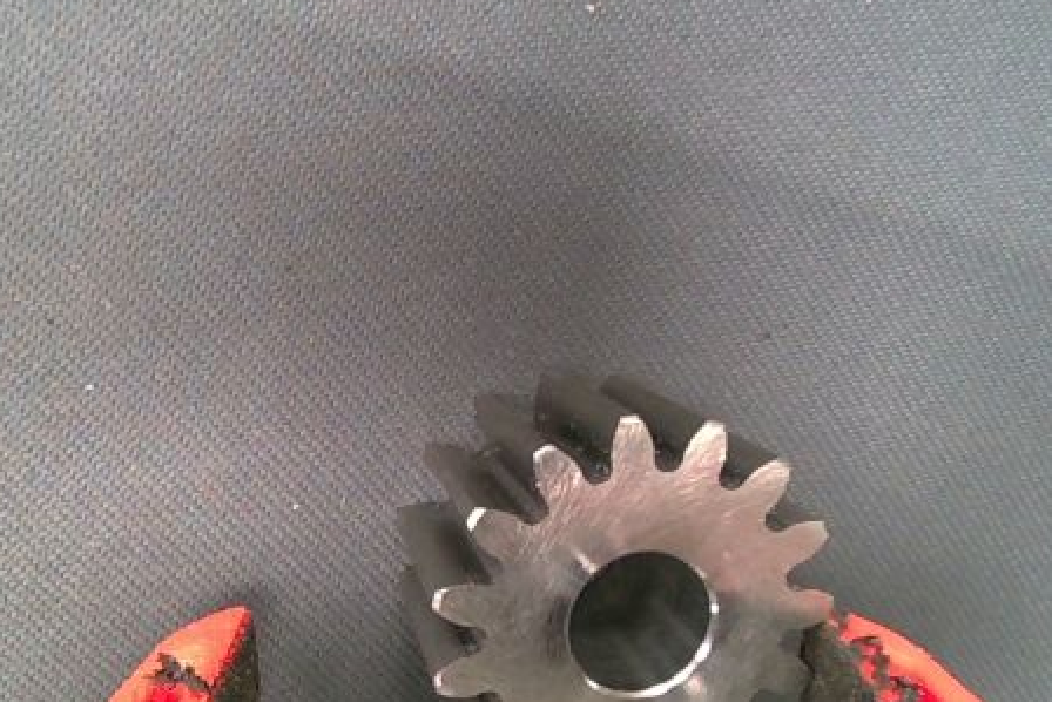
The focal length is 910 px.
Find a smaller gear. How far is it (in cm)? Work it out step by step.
Position in the image: (625, 606)
Edge pixels: (415, 505), (788, 691)
Span in pixels = sqrt((788 - 415)^2 + (691 - 505)^2) = 417 px
Physical span ≈ 4.2 cm
Distance = focal length * physical span / span in pixels = 910 * 4.2 / 417 = 9.2 cm
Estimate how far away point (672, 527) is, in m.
0.082
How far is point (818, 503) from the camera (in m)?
0.124
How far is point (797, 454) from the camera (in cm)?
12.1
